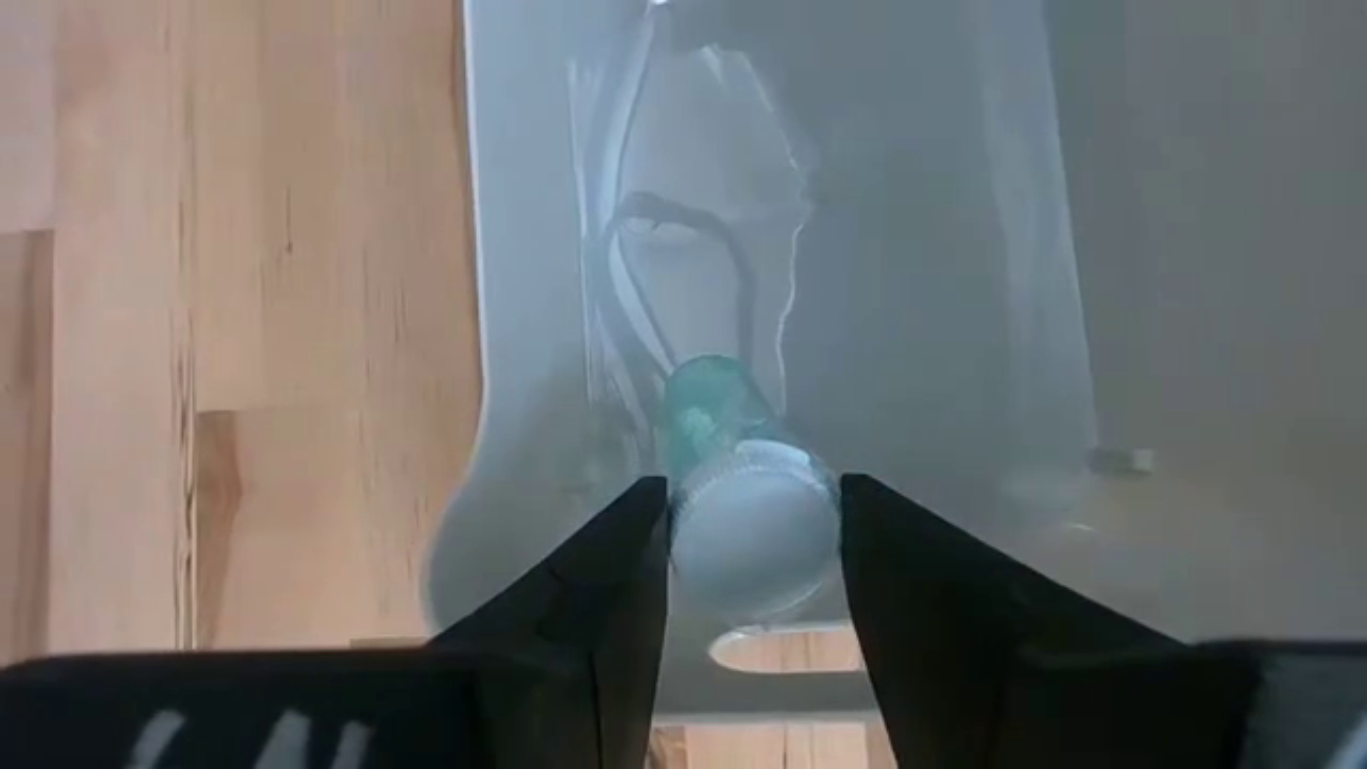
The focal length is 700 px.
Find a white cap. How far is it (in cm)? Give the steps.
Position in the image: (757, 500)
Opposite edges: (756, 441), (756, 620)
Apparent size = 620 - 441 = 179 px
Actual size ≈ 2.7 cm
Distance = focal length × actual size / apparent size = 700 × 2.7 / 179 = 10.6 cm
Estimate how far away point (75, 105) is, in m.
0.20
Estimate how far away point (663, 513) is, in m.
0.09
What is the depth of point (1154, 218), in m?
0.17
